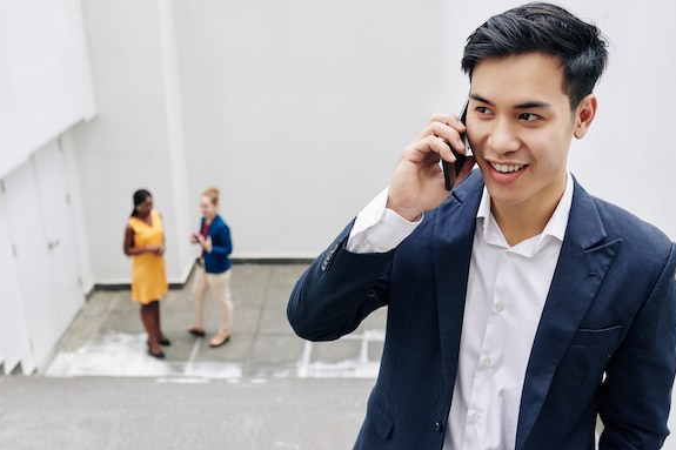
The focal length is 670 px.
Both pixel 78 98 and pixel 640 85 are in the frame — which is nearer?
pixel 640 85

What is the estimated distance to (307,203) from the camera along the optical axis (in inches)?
392

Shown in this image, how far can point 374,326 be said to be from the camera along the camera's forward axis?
332 inches

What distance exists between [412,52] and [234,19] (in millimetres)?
2436

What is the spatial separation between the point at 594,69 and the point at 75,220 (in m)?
8.49

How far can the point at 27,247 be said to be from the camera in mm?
7329

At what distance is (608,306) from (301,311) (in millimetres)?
733

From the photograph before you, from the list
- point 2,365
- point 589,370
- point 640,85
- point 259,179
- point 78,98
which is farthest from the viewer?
point 259,179

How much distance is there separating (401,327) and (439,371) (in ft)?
0.48

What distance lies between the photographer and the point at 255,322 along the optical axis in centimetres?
847

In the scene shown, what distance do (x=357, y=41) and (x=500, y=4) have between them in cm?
354

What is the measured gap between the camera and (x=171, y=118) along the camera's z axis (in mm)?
8930

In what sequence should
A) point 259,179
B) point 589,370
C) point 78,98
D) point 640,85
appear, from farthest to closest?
point 259,179, point 78,98, point 640,85, point 589,370

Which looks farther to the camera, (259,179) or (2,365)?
(259,179)

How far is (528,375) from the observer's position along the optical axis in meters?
1.61

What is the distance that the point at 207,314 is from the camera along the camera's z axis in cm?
864

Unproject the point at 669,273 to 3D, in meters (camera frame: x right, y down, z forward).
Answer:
(0.76, 0.11, 1.54)

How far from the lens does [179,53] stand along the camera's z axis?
360 inches

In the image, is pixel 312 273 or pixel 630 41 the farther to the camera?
pixel 630 41

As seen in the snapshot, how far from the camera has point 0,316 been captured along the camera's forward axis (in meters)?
6.53

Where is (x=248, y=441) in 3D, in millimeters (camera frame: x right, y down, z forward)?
(-500, 1210, 3757)

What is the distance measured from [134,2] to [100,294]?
395 cm

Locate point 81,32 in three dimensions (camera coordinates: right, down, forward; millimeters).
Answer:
(-3188, -2398, 8361)
